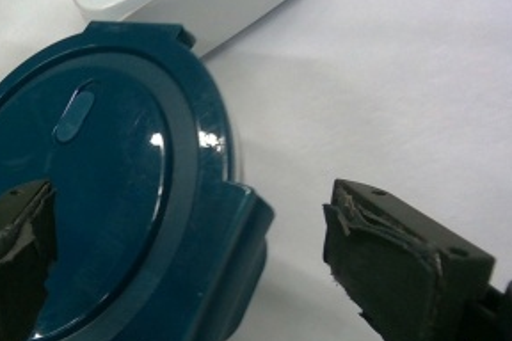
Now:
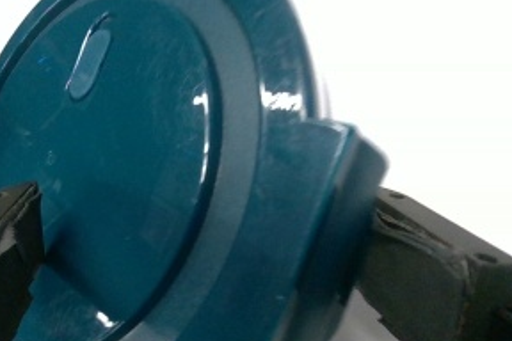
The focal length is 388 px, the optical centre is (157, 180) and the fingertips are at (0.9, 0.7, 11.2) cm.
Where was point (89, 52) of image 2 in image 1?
[75, 107]
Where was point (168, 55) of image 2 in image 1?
[138, 121]
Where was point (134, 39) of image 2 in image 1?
[112, 105]
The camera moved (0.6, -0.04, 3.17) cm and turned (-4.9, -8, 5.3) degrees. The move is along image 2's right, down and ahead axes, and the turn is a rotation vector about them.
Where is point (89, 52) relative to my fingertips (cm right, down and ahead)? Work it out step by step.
Match in image 1: (75, 107)
Lens distortion: small
Without the rotation = (75, 107) rotated by (4.9, 8, -5.3) degrees = (121, 79)
Disparity in x = 121 - 89 = 32 px
Pixels from centre = 121 - 157 = -36 px
Depth = (focal length * move right - pixels from centre * move ahead) / disparity = (388 * 0.6 - (-36) * 3.17) / 32 = (232.8 - (-114.12)) / 32 = 346.92 / 32 = 10.8 cm
Right of the camera = (x - centre x) * depth / focal length = (89 - 157) * 10.8 / 388 = -1.9 cm
Down from the camera = (y - centre y) * depth / focal length = (52 - 180) * 10.8 / 388 = -3.6 cm
Offset = (right, down, depth) - fingertips = (-1.9, -3.6, 10.8) - (0.9, 0.7, 11.2) = (-2.8, -4.3, -0.4) cm
If I closed now, would that point be between the fingertips? no
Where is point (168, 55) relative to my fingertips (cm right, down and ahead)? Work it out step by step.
Match in image 1: (138, 121)
Lens distortion: small
Without the rotation = (138, 121) rotated by (4.9, 8, -5.3) degrees = (185, 86)
Disparity in y = 86 - 55 = 31 px
Pixels from centre = 86 - 180 = -94 px
Depth = (focal length * move down - pixels from centre * move ahead) / disparity = (388 * (-0.04) - (-94) * 3.17) / 31 = (-15.52 - (-297.98)) / 31 = 282.46 / 31 = 9.1 cm
Right of the camera = (x - centre x) * depth / focal length = (168 - 157) * 9.1 / 388 = 0.3 cm
Down from the camera = (y - centre y) * depth / focal length = (55 - 180) * 9.1 / 388 = -2.9 cm
Offset = (right, down, depth) - fingertips = (0.3, -2.9, 9.1) - (0.9, 0.7, 11.2) = (-0.6, -3.6, -2.1) cm
If I closed now, would that point be between the fingertips? no
